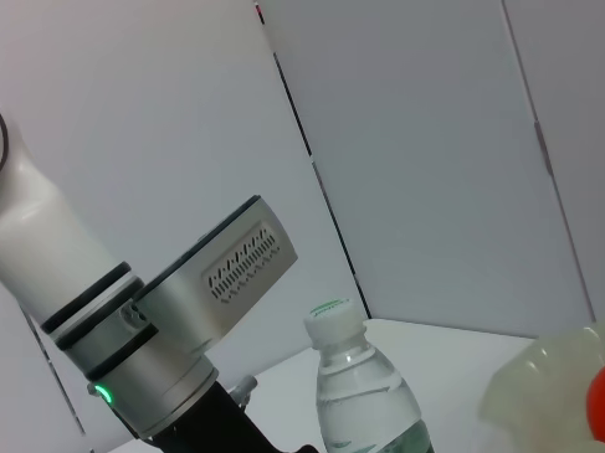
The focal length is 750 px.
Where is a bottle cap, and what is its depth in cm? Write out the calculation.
Position in the image: (334, 322)
Endpoints: (307, 332), (359, 311)
Size in the image = sqrt((359 - 307)^2 + (332 - 311)^2) = 56 px
Physical size ≈ 3.2 cm
Depth = focal length * physical size / size in the image = 750 * 3.2 / 56 = 42.9 cm
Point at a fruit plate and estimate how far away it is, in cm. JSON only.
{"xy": [537, 396], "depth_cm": 55.7}
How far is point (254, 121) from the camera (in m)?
0.956
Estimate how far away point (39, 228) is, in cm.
39.7
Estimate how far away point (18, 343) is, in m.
0.863
